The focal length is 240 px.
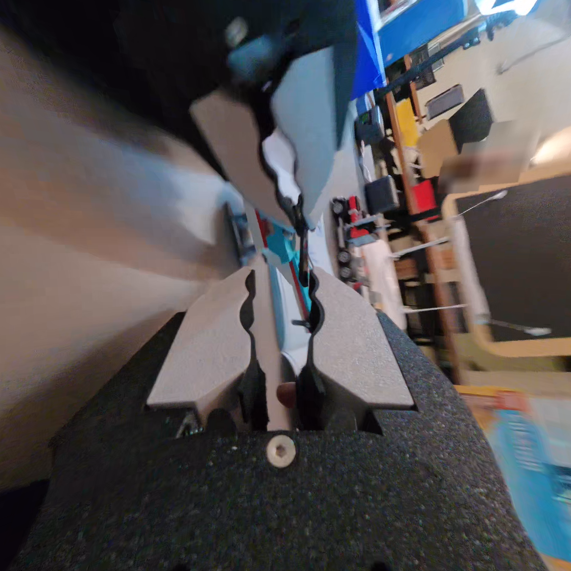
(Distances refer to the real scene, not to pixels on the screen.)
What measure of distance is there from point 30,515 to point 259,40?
198 mm

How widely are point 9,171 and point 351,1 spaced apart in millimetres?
148

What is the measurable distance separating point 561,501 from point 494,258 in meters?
0.364

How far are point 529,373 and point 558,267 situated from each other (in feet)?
15.246

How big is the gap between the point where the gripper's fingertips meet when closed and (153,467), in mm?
110

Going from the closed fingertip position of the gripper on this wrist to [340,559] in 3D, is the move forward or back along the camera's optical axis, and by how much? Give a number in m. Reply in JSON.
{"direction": "back", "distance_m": 0.107}

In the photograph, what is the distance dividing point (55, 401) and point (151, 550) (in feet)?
0.311

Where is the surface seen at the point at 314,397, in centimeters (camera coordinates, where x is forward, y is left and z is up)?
(11.2, -1.3, -5.2)

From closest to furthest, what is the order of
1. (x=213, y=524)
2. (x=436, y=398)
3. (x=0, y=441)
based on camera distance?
1. (x=213, y=524)
2. (x=436, y=398)
3. (x=0, y=441)

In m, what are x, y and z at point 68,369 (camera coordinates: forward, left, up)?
(0.103, 0.093, -0.036)

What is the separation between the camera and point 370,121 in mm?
585

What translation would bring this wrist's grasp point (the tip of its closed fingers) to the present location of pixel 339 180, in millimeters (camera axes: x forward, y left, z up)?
(298, -102, 187)

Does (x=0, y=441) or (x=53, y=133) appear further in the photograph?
(x=53, y=133)

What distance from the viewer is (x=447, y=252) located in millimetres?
2377

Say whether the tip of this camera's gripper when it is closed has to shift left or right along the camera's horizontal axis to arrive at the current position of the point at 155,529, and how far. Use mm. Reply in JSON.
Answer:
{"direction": "left", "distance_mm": 20}

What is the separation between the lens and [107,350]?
0.378 feet

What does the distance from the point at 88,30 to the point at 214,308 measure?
14.8 cm

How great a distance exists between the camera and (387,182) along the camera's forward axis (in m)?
0.552

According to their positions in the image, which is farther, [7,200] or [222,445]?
[7,200]

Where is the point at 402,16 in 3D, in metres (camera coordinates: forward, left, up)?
(0.547, -0.268, 0.614)

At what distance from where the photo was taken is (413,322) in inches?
65.85

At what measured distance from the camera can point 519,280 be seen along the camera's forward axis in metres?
0.431

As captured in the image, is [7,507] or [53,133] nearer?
[7,507]

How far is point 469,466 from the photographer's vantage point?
52 mm

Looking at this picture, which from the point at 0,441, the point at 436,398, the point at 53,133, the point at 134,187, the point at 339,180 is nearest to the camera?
the point at 436,398

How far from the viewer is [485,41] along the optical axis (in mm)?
3999

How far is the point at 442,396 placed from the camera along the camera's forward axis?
65mm
